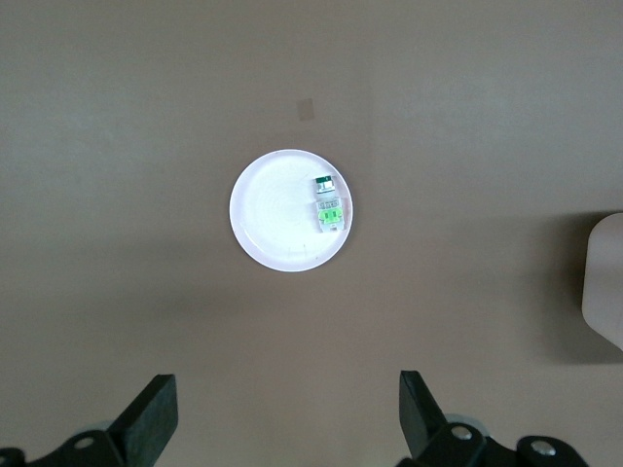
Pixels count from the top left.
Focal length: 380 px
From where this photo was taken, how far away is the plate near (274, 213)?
0.583 m
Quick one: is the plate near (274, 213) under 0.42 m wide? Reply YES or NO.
YES
